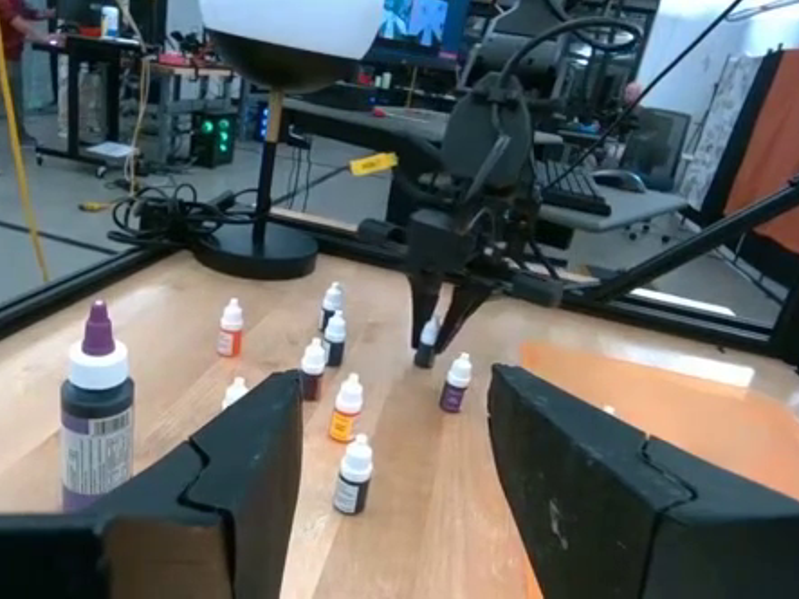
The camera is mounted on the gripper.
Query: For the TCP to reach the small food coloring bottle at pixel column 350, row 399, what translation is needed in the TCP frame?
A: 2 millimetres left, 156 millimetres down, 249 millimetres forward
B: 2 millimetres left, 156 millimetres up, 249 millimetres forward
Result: A
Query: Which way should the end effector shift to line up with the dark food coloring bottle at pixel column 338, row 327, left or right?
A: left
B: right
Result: A
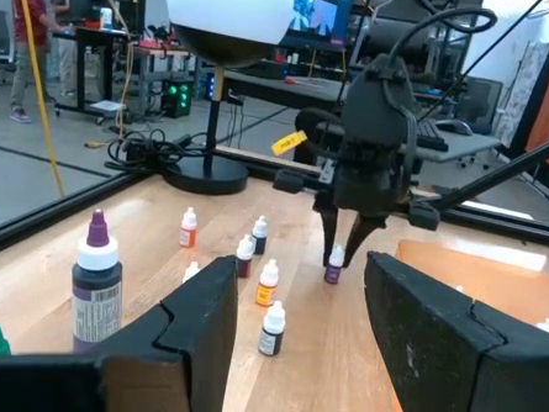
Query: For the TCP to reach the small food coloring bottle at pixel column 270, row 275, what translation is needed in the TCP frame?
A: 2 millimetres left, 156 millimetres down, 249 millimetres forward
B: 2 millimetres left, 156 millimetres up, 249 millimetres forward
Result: A
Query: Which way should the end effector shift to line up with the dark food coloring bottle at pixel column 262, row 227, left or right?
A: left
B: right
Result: A
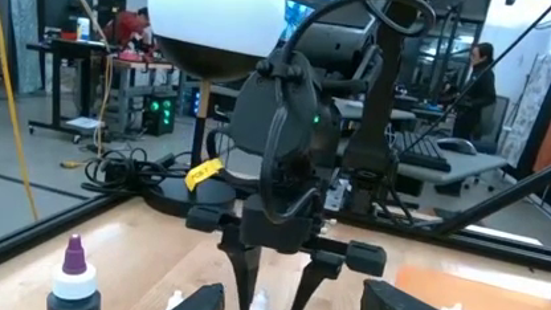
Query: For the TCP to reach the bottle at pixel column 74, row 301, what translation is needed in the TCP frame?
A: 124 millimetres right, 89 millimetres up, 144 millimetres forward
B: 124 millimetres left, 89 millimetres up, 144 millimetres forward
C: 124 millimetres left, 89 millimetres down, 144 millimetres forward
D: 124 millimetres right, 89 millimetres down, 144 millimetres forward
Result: C
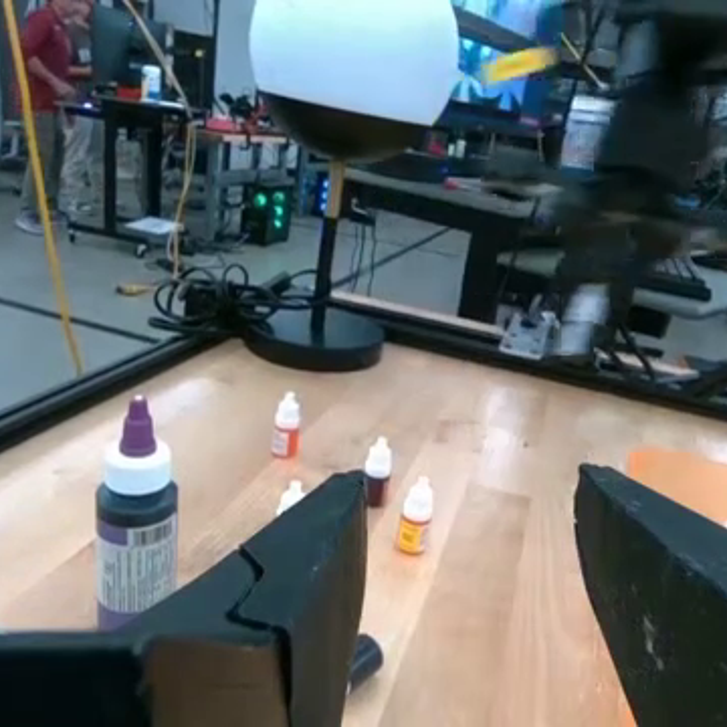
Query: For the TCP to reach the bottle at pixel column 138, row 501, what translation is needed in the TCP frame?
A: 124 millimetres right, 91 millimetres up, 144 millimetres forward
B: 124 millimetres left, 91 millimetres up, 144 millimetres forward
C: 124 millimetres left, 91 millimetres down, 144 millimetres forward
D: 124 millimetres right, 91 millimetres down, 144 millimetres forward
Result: C
